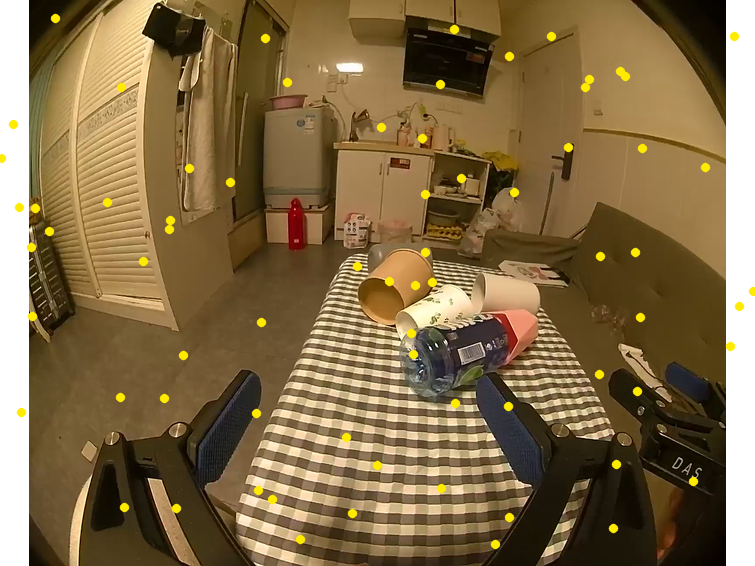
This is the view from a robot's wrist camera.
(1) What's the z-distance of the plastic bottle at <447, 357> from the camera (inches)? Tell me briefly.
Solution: 9.1in.
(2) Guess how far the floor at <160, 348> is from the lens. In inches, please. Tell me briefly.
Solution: Close to 35.2in.
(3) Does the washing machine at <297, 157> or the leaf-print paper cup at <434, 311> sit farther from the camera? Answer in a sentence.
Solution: My answer is the washing machine.
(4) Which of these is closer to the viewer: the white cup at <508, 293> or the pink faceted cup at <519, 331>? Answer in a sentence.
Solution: The pink faceted cup is nearer.
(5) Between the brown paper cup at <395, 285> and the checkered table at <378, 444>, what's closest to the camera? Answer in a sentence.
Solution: That's the checkered table.
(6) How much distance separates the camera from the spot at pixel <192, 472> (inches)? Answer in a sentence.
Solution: The camera is 1.9in from the spot at pixel <192, 472>.
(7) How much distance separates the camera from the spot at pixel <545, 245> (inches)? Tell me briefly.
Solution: Somewhere near 43.6in.
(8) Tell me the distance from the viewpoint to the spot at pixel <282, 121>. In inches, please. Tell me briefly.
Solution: About 60.2in from the camera.
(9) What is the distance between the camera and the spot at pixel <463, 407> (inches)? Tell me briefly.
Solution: Looks like 9.7in.
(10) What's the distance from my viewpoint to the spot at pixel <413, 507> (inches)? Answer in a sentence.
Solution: It's about 6.1in away.
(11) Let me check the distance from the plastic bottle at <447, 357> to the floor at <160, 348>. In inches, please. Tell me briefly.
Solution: Roughly 47.1in in a straight line.
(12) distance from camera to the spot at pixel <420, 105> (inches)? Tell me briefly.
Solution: Depth: 72.2in.
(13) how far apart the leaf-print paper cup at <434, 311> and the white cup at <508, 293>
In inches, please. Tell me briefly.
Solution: Close to 5.5in.
